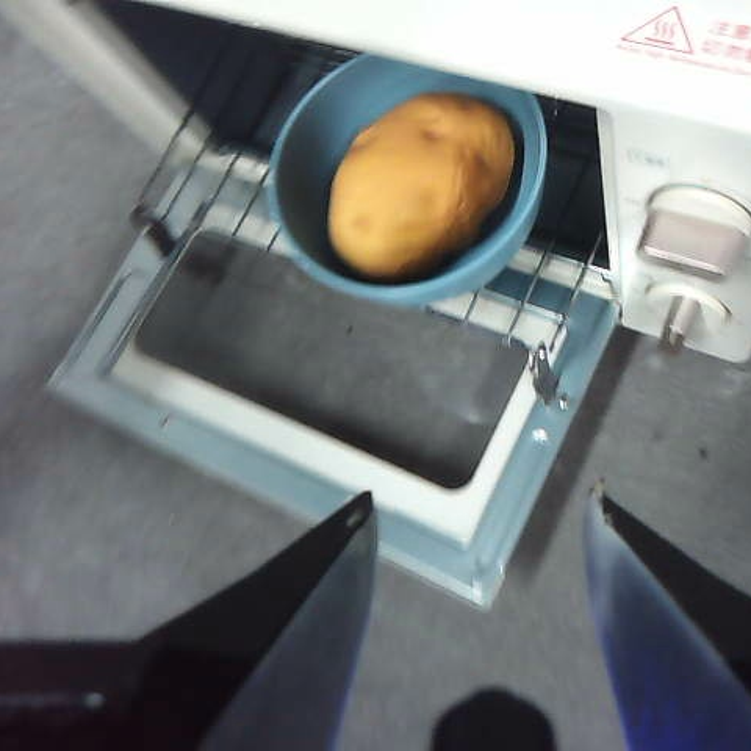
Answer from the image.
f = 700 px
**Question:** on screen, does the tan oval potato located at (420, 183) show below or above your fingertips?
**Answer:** above

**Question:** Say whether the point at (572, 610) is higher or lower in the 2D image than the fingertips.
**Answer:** lower

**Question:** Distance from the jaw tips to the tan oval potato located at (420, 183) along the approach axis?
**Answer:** about 16.6 cm

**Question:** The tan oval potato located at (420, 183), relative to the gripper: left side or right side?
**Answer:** left

